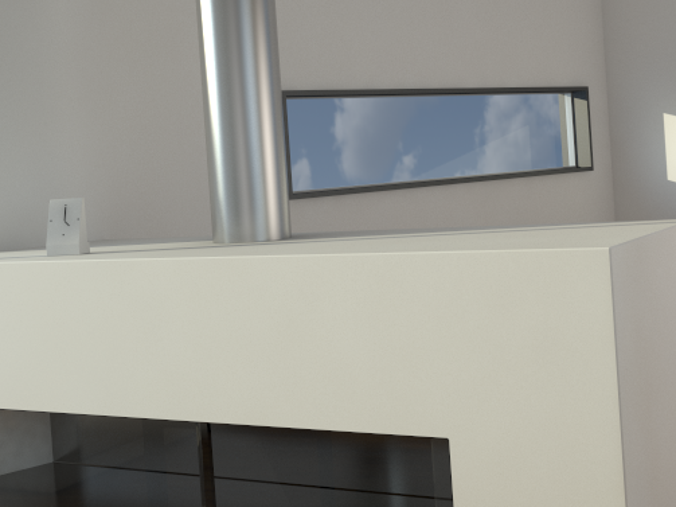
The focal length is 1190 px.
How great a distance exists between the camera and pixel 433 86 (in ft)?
16.5

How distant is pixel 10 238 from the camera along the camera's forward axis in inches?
142

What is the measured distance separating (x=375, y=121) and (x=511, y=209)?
2.84 ft

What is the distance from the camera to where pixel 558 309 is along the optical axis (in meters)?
2.38

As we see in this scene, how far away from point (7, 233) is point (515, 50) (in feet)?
8.92

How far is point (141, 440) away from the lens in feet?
9.62

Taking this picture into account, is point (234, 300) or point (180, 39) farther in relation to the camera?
point (180, 39)

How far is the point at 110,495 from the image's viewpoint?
2995 mm

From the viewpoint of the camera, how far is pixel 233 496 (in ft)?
9.18

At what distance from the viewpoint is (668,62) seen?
5710 mm

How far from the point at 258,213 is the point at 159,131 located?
95 centimetres

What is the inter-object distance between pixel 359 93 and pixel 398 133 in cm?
38

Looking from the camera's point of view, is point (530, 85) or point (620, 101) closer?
point (530, 85)

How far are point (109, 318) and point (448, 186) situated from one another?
2.45 meters

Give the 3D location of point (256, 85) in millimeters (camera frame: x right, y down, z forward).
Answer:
(-220, -451, 3174)

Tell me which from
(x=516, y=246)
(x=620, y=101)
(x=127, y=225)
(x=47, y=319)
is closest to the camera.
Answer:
(x=516, y=246)

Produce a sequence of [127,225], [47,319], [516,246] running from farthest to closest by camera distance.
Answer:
1. [127,225]
2. [47,319]
3. [516,246]

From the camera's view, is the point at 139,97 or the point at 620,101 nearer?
the point at 139,97

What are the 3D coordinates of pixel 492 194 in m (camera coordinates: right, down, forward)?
(0.68, -0.26, 5.31)

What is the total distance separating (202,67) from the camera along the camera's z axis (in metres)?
3.22

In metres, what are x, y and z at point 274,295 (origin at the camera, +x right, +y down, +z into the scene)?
(-0.14, 0.09, 2.68)

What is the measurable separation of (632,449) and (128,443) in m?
1.23

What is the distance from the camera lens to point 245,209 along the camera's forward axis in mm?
3189
